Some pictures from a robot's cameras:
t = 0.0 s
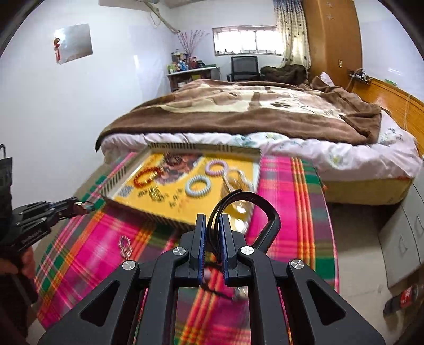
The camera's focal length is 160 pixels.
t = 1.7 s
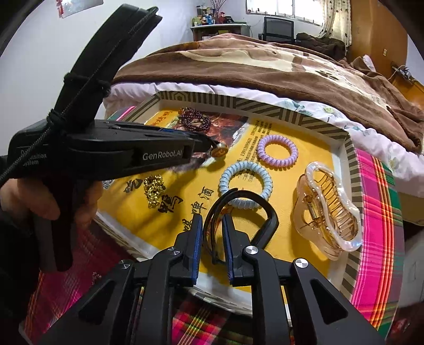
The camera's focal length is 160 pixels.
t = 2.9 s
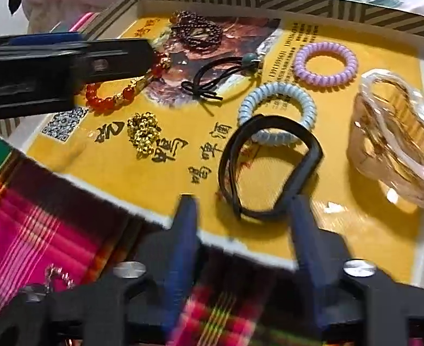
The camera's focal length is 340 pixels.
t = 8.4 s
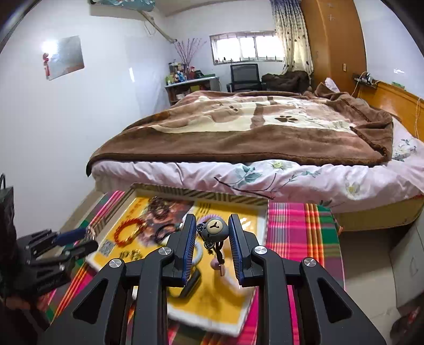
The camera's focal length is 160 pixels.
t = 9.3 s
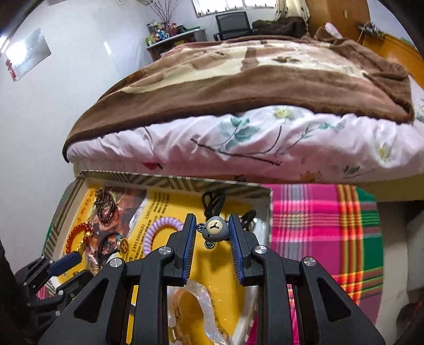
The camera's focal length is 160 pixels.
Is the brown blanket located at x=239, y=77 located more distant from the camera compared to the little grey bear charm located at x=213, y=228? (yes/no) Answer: yes
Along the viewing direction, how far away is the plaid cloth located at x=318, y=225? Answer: roughly 12.7 cm
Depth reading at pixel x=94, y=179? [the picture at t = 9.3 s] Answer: roughly 24.3 cm
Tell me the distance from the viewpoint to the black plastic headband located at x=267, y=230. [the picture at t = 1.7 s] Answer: roughly 11.4 cm
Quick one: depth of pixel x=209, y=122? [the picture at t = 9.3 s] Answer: roughly 34.7 cm
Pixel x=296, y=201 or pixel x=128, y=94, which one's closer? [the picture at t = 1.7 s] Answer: pixel x=296, y=201
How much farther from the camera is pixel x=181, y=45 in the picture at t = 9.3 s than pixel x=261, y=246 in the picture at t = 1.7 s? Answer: 107.2 cm
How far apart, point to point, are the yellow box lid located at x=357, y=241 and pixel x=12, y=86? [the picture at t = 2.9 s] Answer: roughly 17.6 cm
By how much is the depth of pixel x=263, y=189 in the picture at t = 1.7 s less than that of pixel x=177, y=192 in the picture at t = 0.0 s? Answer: 16.9 cm
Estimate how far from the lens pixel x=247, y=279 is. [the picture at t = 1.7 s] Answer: roughly 6.4 cm
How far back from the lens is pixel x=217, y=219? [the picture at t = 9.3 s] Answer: roughly 11.6 cm
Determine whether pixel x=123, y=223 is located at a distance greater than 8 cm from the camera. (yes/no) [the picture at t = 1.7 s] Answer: yes
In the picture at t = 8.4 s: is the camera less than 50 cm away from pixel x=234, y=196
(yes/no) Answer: yes
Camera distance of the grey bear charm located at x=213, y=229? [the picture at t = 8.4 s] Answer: roughly 10.9 cm
